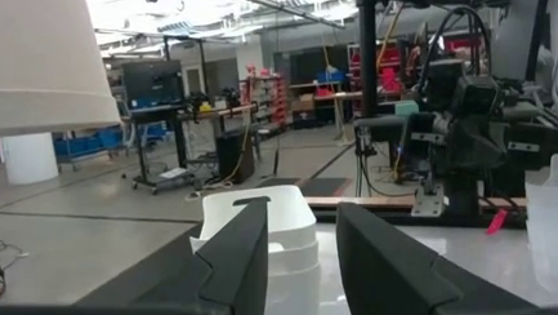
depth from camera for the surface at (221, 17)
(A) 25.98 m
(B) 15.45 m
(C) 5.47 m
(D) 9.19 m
C
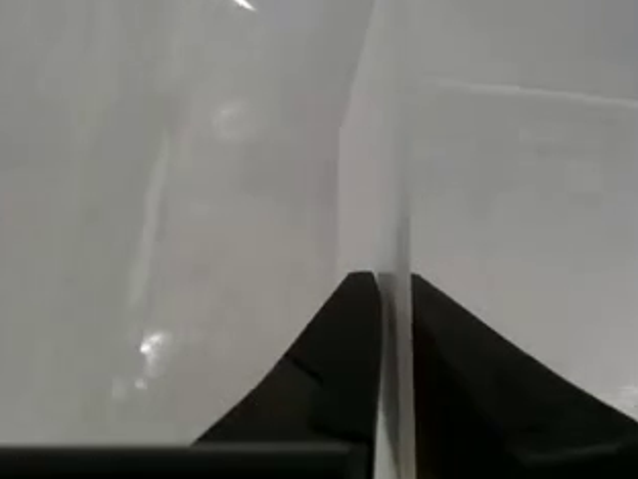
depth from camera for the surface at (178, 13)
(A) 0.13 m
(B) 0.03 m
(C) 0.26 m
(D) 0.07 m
C
